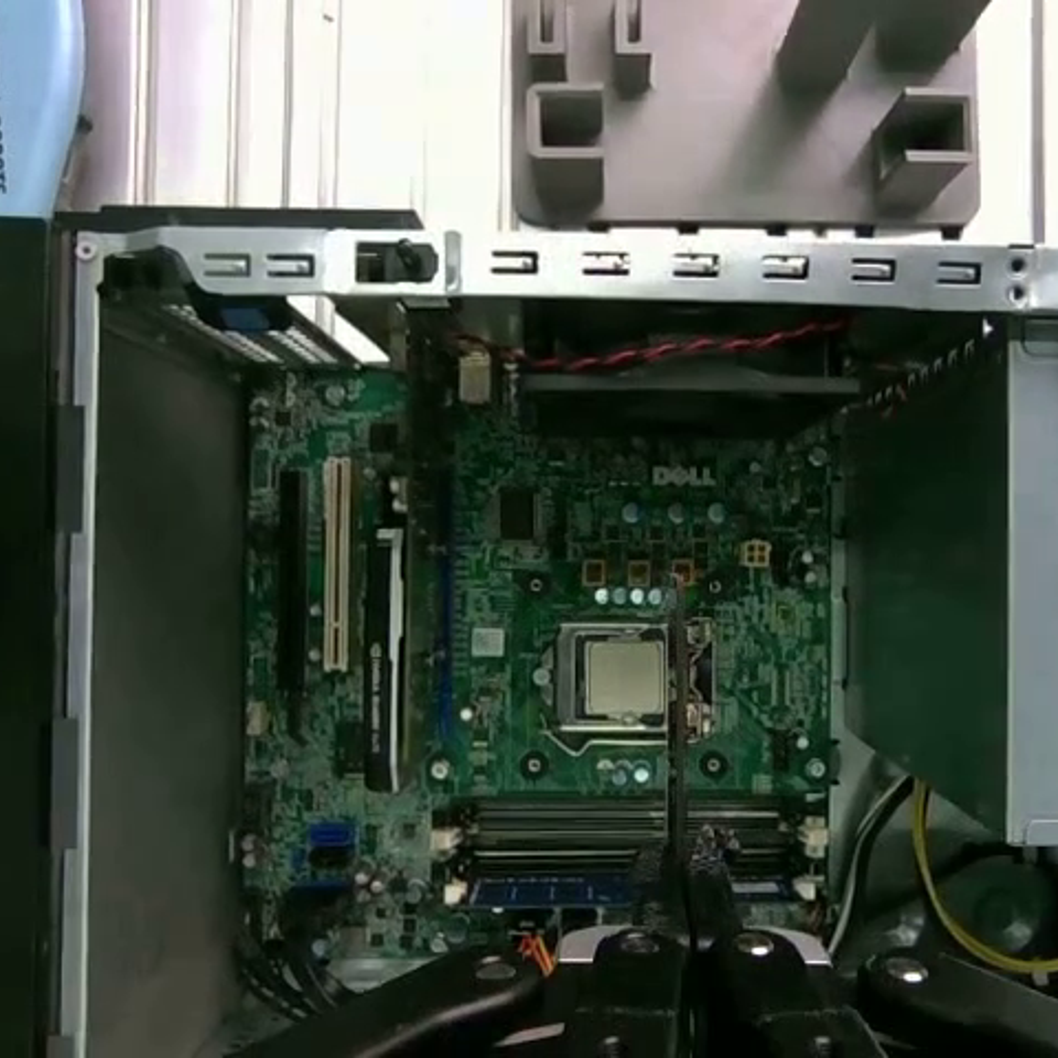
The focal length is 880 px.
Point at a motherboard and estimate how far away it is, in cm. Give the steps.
Position in the image: (463, 666)
Opposite edges: (247, 663), (828, 675)
Size in pixels = sqrt((828 - 247)^2 + (675 - 663)^2) = 581 px
Physical size: about 24.3 cm
Distance = focal length * physical size / size in pixels = 880 * 24.3 / 581 = 36.8 cm
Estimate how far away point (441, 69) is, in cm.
38.1
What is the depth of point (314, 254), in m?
0.208
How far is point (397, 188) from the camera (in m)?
0.379
